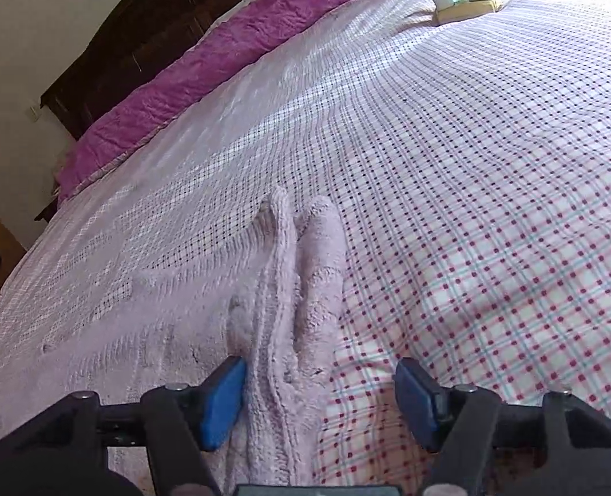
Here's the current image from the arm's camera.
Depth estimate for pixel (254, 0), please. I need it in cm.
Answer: Around 145.6 cm
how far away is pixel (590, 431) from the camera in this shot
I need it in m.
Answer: Around 0.067 m
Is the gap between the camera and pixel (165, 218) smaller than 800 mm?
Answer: Yes
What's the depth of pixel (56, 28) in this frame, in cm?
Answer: Around 174.6 cm
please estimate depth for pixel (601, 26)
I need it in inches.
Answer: Around 10.1 in
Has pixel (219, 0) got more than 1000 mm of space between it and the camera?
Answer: Yes
